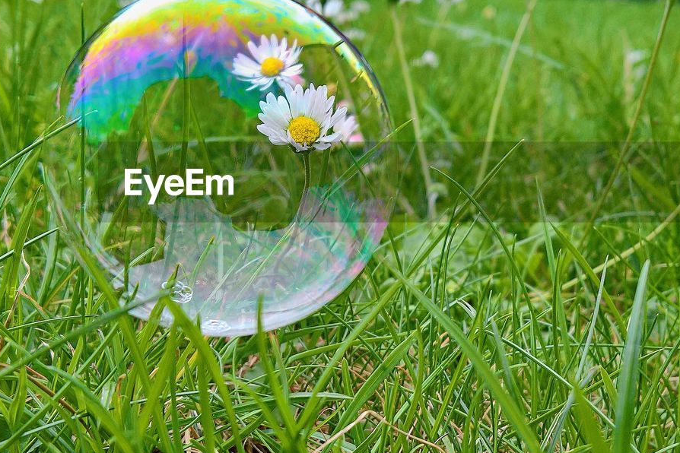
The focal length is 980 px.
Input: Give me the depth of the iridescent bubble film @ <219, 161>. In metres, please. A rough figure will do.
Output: Around 0.28 metres.
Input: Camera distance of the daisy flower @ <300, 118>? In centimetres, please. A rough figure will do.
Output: Around 24 centimetres.
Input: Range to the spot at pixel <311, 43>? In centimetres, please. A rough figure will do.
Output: Around 27 centimetres.
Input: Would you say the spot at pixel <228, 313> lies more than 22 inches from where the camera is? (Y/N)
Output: N.
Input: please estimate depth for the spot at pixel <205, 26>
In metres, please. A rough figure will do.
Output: Around 0.26 metres.
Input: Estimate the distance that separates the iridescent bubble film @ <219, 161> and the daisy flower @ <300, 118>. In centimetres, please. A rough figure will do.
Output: Around 4 centimetres.
